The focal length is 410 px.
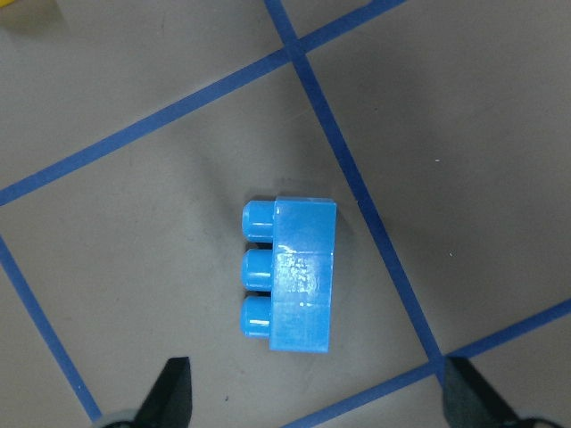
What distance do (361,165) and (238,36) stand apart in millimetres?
115

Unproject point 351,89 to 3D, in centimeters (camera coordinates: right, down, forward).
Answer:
(4.1, -8.2, 26.8)

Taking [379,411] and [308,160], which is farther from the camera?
[379,411]

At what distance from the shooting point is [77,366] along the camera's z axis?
294 mm

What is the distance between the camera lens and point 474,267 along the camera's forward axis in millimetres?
283

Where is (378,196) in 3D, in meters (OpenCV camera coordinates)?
(0.061, -0.013, 0.277)

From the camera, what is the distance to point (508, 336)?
0.288 metres

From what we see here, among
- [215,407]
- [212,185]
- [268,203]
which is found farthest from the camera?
[215,407]

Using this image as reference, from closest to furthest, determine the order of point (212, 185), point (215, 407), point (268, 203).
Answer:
1. point (268, 203)
2. point (212, 185)
3. point (215, 407)

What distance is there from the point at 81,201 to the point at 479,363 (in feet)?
0.975

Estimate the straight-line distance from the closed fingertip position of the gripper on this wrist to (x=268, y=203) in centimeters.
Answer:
11.9

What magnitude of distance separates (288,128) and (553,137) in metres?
0.174

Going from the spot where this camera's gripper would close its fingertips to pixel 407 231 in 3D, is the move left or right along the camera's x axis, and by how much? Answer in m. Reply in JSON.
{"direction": "right", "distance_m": 0.068}

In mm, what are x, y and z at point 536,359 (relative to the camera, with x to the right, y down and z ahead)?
(176, 102, 291)

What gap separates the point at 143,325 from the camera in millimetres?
290

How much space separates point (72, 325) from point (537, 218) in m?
0.328

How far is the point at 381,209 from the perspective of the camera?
27.9cm

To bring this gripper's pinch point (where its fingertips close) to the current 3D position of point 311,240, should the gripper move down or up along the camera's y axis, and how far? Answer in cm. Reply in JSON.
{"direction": "up", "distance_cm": 4.3}

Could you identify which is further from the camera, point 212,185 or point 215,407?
point 215,407

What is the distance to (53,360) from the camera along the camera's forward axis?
29.4 centimetres

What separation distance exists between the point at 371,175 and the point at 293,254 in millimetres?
77

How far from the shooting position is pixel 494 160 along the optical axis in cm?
27.3

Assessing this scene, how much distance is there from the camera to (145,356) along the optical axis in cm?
29.3

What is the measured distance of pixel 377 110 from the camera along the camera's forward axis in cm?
27.0

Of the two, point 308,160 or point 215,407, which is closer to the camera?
point 308,160

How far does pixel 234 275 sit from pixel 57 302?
0.125 m

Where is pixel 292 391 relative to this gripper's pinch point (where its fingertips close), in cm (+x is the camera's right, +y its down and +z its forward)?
(-0.9, 6.9, 13.6)
